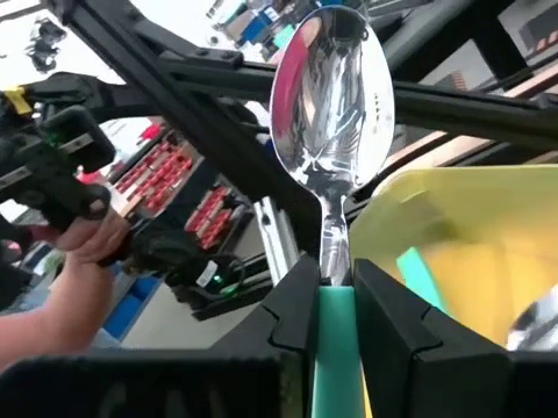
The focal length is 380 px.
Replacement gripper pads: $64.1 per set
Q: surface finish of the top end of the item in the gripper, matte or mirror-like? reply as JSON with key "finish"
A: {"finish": "mirror-like"}
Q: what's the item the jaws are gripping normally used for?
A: Eating or stirring food
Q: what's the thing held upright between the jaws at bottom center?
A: A spoon with a teal handle
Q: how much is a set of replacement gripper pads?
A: A set of replacement gripper pads costs $64.1.
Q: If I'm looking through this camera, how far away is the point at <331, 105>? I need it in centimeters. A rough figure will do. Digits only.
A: 11
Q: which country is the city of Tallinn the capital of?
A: Tallinn is the capital of Estonia.
